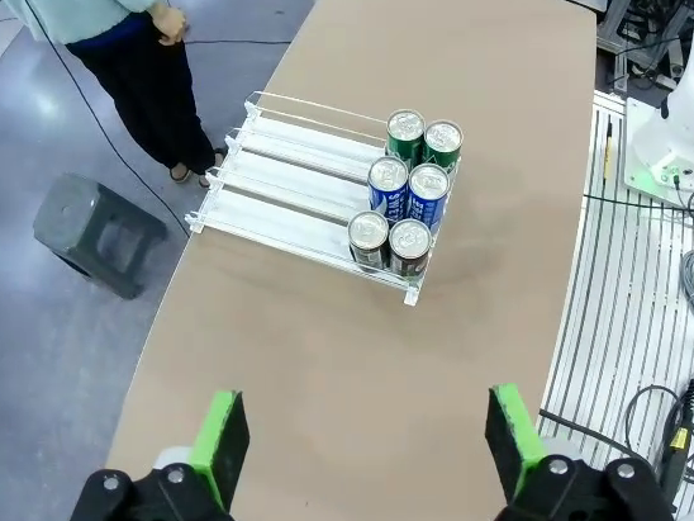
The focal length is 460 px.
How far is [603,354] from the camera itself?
2.399ft

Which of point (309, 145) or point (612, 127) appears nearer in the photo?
point (309, 145)

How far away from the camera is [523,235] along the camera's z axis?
0.673 m

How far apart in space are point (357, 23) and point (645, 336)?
0.832 meters

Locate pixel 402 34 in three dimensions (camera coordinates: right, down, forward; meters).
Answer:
(0.104, -0.439, 0.812)

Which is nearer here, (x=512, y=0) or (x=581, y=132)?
(x=581, y=132)

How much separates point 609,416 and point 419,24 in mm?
830

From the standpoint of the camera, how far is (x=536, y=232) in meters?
0.673

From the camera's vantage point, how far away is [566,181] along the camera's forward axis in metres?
0.694

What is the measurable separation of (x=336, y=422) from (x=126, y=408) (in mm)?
338

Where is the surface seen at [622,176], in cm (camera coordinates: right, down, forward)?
(58.0, -17.6, 83.2)

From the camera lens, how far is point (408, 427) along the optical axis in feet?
1.984

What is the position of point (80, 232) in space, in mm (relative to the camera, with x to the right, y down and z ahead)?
(-857, -87, 1294)

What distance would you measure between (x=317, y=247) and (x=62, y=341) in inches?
59.37

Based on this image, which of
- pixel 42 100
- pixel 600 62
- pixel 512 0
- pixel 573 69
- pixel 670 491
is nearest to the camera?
pixel 670 491

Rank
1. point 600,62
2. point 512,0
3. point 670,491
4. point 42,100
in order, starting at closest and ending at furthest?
point 670,491 → point 512,0 → point 600,62 → point 42,100

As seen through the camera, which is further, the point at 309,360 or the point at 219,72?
the point at 219,72

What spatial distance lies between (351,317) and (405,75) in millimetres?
447

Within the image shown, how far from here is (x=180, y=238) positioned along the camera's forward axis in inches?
67.58

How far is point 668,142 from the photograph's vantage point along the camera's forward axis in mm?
731

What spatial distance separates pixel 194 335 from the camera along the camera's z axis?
2.200 ft

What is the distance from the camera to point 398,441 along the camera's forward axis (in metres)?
0.600

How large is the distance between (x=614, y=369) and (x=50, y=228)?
1633 millimetres
